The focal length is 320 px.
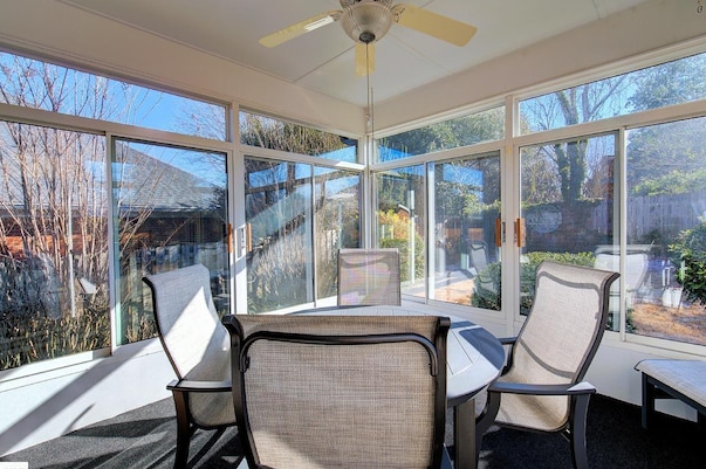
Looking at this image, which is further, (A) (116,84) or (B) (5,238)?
(A) (116,84)

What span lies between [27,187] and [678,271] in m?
4.57

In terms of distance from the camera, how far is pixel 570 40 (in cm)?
266

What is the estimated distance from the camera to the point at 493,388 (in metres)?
1.33

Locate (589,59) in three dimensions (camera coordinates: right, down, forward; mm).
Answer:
(1911, -1423, 2589)

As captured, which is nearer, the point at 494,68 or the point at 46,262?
the point at 46,262

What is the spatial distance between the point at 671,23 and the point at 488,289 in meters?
2.46

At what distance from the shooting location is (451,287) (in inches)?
146

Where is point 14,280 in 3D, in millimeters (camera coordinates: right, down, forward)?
(-2222, 298, 2068)

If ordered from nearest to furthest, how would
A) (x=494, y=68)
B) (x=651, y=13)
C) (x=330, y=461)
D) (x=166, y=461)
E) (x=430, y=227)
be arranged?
(x=330, y=461) < (x=166, y=461) < (x=651, y=13) < (x=494, y=68) < (x=430, y=227)

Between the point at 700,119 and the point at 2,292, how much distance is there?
481cm

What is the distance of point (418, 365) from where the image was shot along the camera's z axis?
79 cm

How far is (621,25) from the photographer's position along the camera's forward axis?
2438 mm

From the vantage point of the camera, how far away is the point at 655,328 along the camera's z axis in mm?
2438

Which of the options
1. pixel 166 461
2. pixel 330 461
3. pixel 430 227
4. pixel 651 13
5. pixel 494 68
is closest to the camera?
pixel 330 461

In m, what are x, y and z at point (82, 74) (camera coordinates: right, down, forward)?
(-1.98, -1.17, 2.29)

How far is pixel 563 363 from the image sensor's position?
1.43 meters

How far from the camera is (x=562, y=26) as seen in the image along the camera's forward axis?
2581mm

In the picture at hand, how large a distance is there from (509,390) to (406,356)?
0.80m

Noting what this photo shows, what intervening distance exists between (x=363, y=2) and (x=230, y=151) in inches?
74.6

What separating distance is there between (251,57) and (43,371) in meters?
2.93

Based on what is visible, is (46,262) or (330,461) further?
(46,262)

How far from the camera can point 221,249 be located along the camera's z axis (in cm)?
302
